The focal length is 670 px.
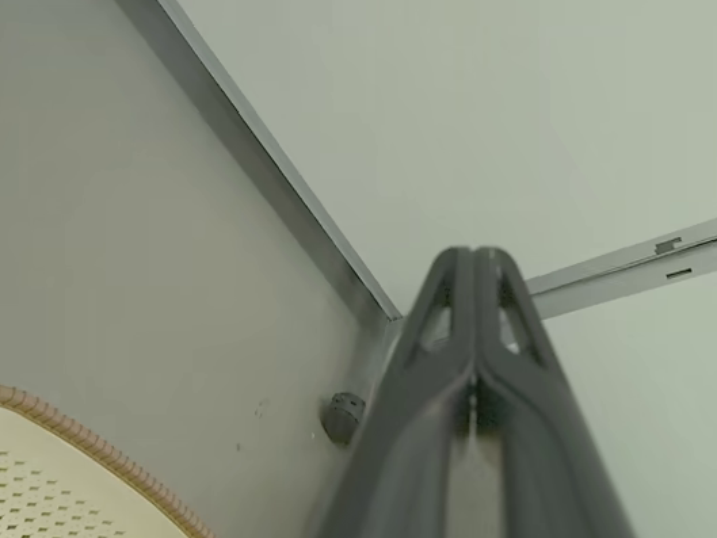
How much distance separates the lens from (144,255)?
73.4cm

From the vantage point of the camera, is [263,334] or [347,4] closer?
[347,4]

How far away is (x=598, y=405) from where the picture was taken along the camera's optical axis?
104.0 cm

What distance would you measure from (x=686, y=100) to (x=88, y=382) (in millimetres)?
686

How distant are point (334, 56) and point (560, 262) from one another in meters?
0.407

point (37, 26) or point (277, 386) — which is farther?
point (277, 386)

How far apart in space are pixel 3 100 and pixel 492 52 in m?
0.492

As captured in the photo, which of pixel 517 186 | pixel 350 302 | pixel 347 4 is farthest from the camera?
pixel 350 302

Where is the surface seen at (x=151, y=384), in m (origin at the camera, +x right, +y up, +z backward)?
(-0.201, -0.112, -0.691)

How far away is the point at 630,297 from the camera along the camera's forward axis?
2.948 feet

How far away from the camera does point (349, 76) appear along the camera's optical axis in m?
0.787

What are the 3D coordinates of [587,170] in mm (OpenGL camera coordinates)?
(285, 124, -795)

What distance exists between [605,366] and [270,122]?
608 mm

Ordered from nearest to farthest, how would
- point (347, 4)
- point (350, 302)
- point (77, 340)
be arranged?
1. point (77, 340)
2. point (347, 4)
3. point (350, 302)

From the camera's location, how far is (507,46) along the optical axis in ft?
2.365

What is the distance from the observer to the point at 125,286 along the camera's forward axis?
0.701 metres

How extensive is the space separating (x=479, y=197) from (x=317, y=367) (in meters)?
0.318

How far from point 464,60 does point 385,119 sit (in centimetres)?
12.5

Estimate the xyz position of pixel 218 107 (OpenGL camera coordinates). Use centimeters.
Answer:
(-18.7, 22.0, -92.1)

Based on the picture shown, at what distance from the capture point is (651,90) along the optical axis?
715 mm

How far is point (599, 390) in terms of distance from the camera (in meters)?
1.017

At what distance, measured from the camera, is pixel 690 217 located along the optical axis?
805 millimetres

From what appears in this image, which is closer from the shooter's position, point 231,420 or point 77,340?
point 77,340
